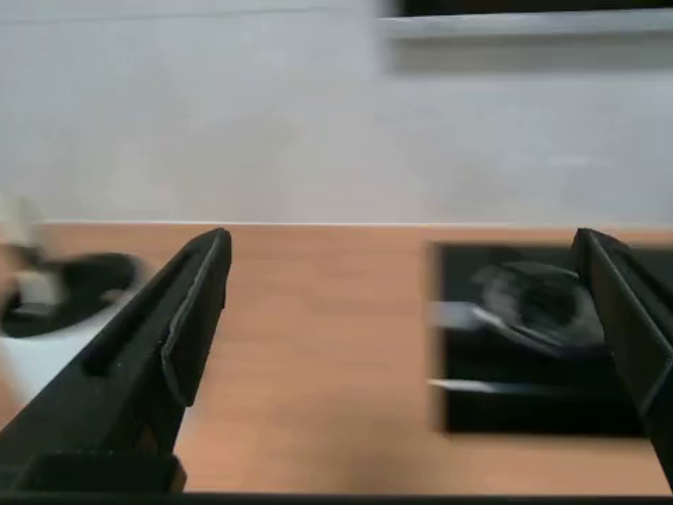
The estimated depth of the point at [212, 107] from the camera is 84.7 cm.
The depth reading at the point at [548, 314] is 63.1 cm.
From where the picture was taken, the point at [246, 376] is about 61.3 cm away.
